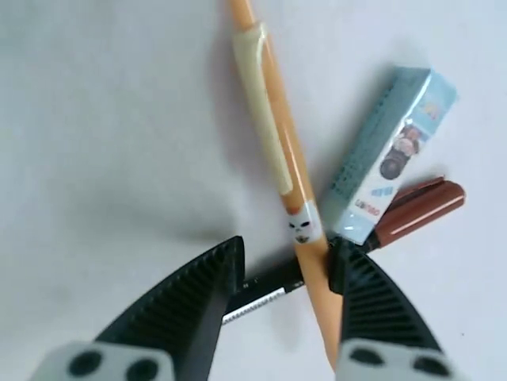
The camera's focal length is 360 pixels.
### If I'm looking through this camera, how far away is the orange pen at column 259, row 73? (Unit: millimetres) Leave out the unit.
111

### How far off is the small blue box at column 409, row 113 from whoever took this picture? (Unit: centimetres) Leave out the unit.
13.3

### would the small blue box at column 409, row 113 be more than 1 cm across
Yep

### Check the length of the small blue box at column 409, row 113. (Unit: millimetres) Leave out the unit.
70

